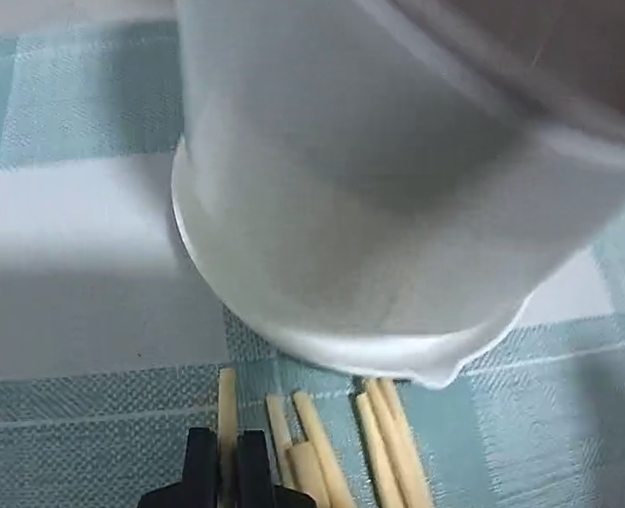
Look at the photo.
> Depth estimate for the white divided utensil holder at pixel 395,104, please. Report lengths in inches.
Maybe 2.7 in.
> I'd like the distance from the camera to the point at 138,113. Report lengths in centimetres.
Close to 18.1 cm.
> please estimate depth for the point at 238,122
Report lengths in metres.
0.091 m.
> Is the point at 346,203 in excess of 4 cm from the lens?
Yep.
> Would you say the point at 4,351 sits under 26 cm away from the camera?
Yep.
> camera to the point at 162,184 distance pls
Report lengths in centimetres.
It's about 16.7 cm away.
